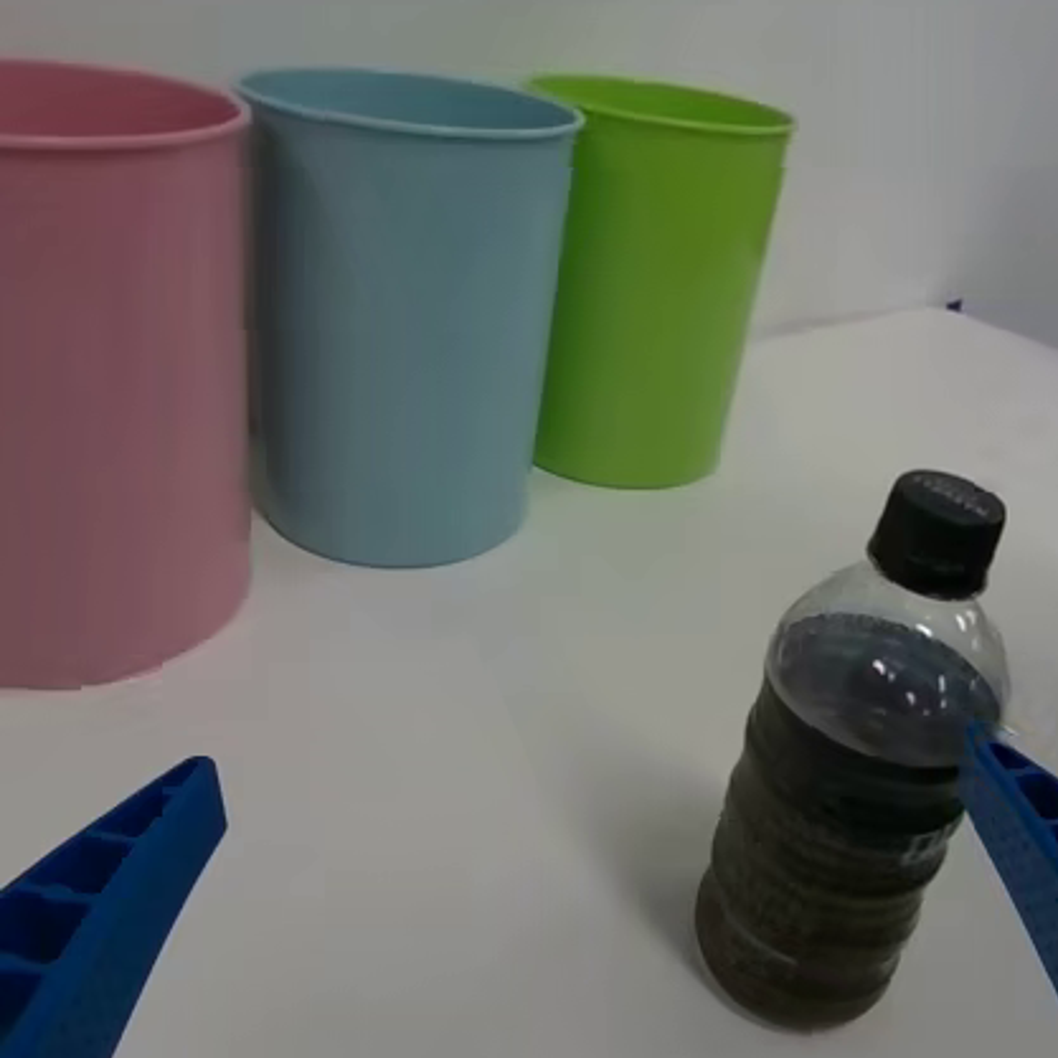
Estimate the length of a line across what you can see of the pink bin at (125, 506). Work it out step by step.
Real span: about 26.5 cm
Opposite edges: (124, 72), (124, 676)
Span in the image = 676 - 72 = 604 px
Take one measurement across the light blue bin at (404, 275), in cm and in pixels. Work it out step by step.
Real span: about 26.3 cm
Opposite edges: (362, 561), (413, 76)
Span in the image = sqrt((413 - 362)^2 + (561 - 76)^2) = 488 px
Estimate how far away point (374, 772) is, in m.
0.40
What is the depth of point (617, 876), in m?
0.36
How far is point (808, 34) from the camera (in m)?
0.76
